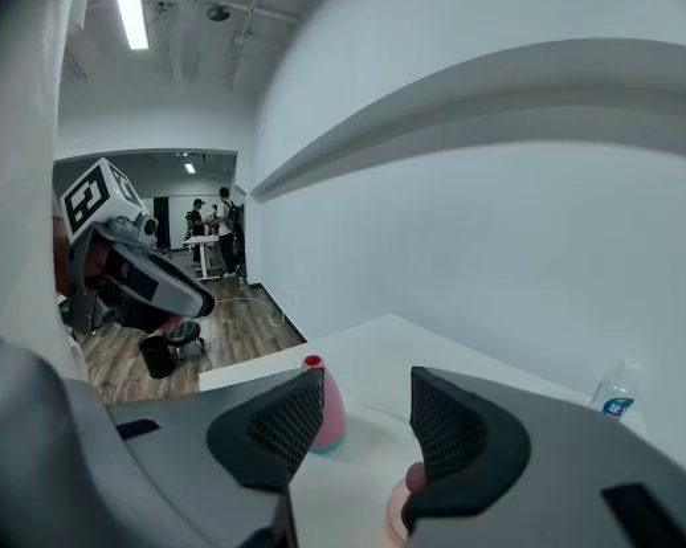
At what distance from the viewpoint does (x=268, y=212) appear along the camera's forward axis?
2.483 meters

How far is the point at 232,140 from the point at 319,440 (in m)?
3.497

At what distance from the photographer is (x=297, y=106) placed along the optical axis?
1.080 m

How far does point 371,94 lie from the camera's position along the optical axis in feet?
1.730

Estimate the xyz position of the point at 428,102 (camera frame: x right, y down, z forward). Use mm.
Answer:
(251, -537, 474)

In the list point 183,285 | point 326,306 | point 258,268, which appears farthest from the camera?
point 258,268

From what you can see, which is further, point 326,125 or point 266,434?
point 326,125

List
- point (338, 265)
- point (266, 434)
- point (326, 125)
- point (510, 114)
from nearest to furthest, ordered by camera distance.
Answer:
1. point (266, 434)
2. point (510, 114)
3. point (326, 125)
4. point (338, 265)

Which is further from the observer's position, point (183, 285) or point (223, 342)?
point (223, 342)

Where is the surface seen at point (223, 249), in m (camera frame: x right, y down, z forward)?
(-2.167, -0.431, 3.406)

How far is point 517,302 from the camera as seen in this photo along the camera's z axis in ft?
1.274

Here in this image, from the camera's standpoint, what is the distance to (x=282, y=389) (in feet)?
0.239

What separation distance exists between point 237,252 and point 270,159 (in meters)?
2.499

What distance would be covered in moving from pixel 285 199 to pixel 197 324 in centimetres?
140.2

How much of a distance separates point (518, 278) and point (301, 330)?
1.688 metres

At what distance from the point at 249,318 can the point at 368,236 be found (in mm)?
1963

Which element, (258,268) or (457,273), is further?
(258,268)

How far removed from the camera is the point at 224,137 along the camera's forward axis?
238.8 centimetres

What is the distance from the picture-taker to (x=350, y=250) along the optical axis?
0.986m

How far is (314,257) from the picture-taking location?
1.355 m

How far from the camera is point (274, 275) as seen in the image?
2.391 meters

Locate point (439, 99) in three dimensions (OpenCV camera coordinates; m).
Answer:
(0.274, -0.528, 0.445)

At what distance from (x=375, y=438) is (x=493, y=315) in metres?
0.422
